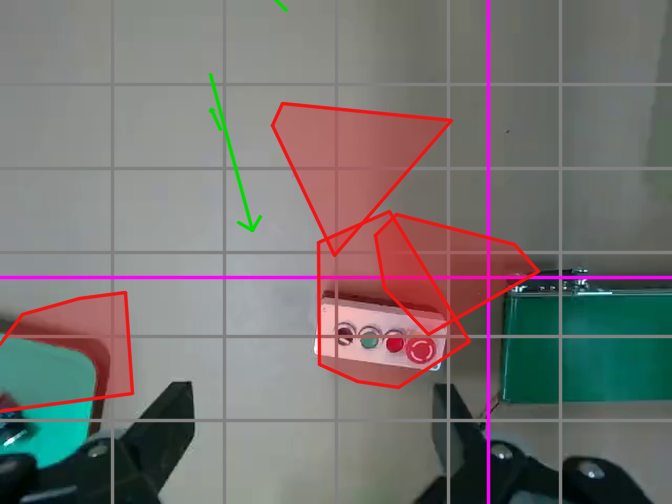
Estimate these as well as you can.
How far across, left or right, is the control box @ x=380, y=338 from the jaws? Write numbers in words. Right: six centimetres.
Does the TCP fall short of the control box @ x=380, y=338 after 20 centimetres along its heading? Yes.
